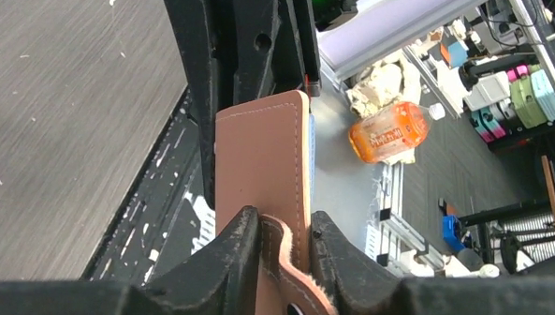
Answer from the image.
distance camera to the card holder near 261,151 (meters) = 0.14
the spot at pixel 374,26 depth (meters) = 0.86
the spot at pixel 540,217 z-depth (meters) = 3.36
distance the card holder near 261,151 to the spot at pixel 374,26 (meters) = 0.80
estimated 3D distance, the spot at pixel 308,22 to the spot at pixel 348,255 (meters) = 0.16
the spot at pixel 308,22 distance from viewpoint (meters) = 0.22
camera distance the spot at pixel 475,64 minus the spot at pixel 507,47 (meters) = 0.44
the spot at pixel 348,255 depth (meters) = 0.09
